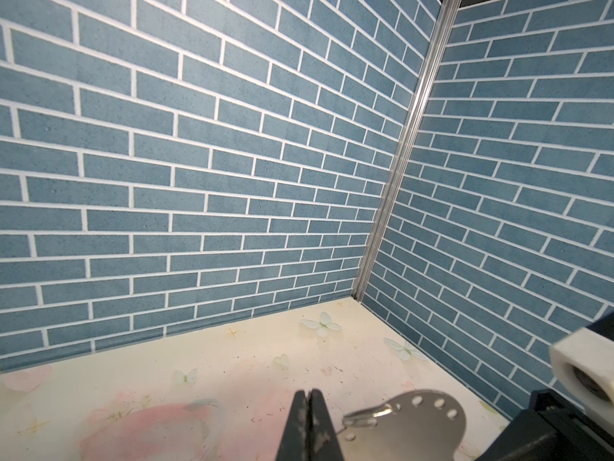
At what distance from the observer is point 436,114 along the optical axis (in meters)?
0.765

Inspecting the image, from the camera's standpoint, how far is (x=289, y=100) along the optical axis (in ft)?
1.842

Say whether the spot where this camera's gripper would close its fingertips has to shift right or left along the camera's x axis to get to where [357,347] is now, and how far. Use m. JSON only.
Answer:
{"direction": "right", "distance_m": 0.133}

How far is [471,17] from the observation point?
27.64 inches

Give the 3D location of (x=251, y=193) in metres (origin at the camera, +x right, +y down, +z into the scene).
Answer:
(-0.123, -0.074, 0.580)

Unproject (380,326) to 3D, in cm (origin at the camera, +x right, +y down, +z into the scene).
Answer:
(22.5, 27.9, 77.5)

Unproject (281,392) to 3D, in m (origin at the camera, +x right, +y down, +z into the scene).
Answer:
(-0.049, 0.295, 0.479)

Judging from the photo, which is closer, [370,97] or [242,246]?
[242,246]

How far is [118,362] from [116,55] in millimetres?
470

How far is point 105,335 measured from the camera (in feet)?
1.614

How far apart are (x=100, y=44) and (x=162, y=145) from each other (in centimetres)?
13.5

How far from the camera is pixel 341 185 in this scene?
741 mm

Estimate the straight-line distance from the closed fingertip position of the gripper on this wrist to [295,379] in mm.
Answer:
489

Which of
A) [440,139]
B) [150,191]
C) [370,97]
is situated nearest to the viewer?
[150,191]

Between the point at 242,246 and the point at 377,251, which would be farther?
the point at 377,251

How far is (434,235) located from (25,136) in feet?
2.836

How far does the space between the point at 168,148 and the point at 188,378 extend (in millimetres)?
389

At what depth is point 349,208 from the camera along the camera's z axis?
795mm

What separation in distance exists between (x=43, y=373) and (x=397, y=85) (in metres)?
0.960

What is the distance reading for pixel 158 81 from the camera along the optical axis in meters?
0.422

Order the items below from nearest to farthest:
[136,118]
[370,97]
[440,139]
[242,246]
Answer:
[136,118], [242,246], [370,97], [440,139]

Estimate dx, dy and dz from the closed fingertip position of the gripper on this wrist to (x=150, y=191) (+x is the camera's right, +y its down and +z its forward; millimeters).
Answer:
(-276, -121, 372)

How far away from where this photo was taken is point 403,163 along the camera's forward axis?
830mm

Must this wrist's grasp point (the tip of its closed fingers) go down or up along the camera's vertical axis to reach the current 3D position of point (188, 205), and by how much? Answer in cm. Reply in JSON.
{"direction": "up", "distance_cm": 10.1}

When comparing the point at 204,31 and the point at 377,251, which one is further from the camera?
the point at 377,251

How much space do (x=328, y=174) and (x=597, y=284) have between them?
0.598 meters

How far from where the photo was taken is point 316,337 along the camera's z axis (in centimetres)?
65.8
